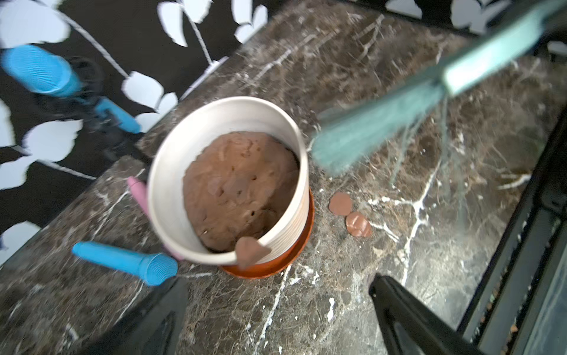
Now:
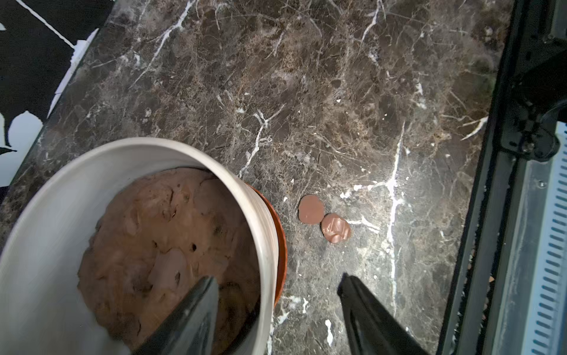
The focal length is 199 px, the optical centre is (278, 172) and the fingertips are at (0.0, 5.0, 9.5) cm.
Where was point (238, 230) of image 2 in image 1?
[286, 175]
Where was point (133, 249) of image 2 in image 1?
[219, 167]
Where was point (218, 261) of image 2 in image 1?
[267, 190]
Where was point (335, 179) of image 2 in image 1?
[367, 187]
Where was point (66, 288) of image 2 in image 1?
[177, 177]
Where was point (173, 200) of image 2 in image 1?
[251, 148]
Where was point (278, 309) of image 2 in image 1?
[292, 272]
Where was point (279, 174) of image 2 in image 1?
[321, 171]
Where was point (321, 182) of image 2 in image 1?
[354, 186]
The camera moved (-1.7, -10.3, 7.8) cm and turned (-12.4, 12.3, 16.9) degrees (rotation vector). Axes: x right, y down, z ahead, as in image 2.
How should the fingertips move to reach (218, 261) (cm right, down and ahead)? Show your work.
Same point in image 1: (267, 190)
Lens distortion: small
Without the rotation = (267, 190) rotated by (12.4, -12.3, -16.9) degrees = (223, 156)
Shift in y = 156 − 261 = -105 px
Pixels from centre = 156 − 172 = -16 px
Depth = (focal length × move down − pixels from centre × move ahead) / shift = (199 × (-10.3) − (-16) × 7.8) / (-105) = (-2049.7 − (-124.8)) / (-105) = -1924.9 / (-105) = 18.3 cm
Right of the camera ≈ -5.6 cm
Down from the camera ≈ 7.7 cm
From the fingertips = (right, down, depth) − fingertips = (-5.6, 7.7, 18.3) − (0.0, 5.0, 9.5) = (-5.6, 2.7, 8.8) cm
Would the fingertips close on that exact spot? no
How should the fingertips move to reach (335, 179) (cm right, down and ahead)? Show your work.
Same point in image 1: (367, 187)
Lens distortion: small
Without the rotation = (367, 187) rotated by (12.4, -12.3, -16.9) degrees = (315, 125)
Shift in y = 125 − 179 = -54 px
Pixels from centre = 125 − 172 = -47 px
Depth = (focal length × move down − pixels from centre × move ahead) / shift = (199 × (-10.3) − (-47) × 7.8) / (-54) = (-2049.7 − (-366.6)) / (-54) = -1683.1 / (-54) = 31.2 cm
Right of the camera = (x − centre x) × depth / focal length = (335 − 278) × 31.2 / 199 = 8.9 cm
Down from the camera = (y − centre y) × depth / focal length = (179 − 172) × 31.2 / 199 = 1.1 cm
From the fingertips = (right, down, depth) − fingertips = (8.9, 1.1, 31.2) − (0.0, 5.0, 9.5) = (8.9, -3.9, 21.7) cm
Would the fingertips close on that exact spot? no
